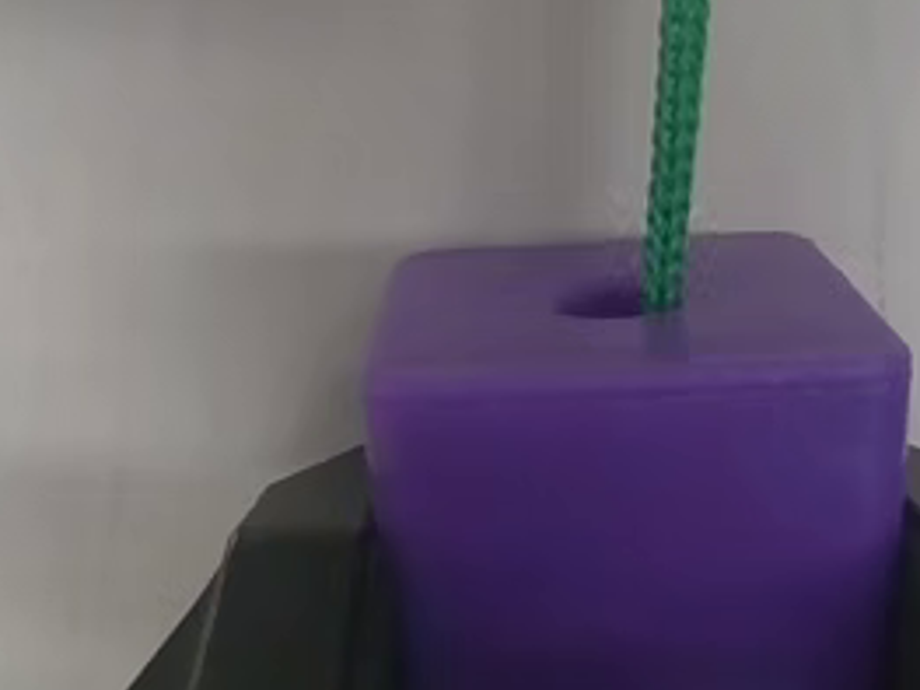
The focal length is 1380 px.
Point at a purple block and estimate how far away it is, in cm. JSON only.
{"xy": [638, 513], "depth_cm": 7.4}
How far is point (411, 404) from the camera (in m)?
0.074
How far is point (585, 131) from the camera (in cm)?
10.0
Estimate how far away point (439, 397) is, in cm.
7.4
